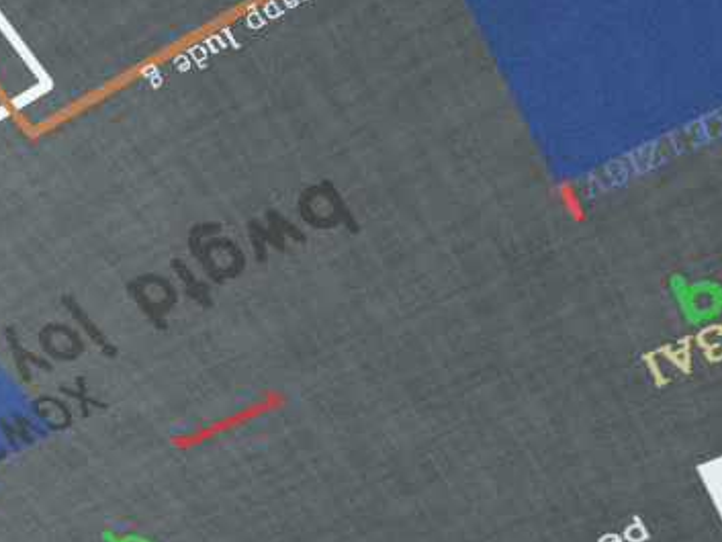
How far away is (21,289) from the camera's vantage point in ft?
0.927

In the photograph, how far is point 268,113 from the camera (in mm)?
254

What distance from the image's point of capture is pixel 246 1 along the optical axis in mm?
241

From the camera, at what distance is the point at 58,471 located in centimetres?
31.5

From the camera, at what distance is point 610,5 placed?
9.37 inches

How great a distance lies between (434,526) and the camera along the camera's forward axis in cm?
32.3

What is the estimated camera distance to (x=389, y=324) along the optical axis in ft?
0.933

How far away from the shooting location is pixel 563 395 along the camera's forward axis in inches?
11.61

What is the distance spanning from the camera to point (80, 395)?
30.0 centimetres

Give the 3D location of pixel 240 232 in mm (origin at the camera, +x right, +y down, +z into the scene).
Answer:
(-35, -11, 271)
